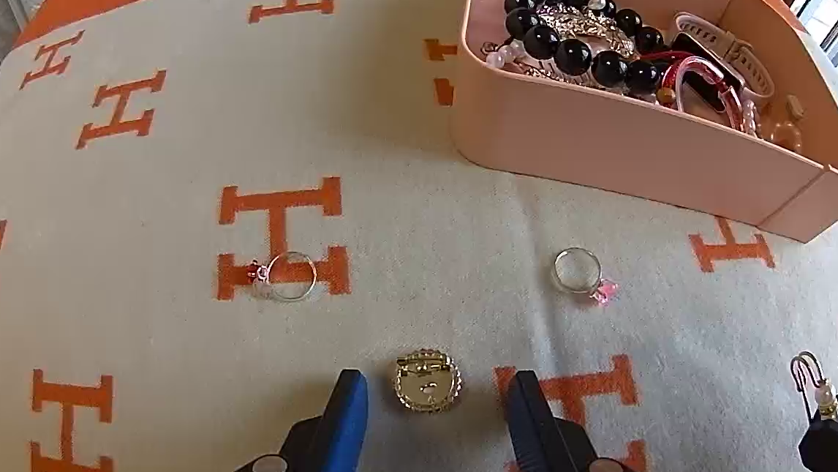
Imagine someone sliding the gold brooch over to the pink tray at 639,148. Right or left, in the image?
right
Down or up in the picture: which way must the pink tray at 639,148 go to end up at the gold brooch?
down
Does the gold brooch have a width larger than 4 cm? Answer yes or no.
no
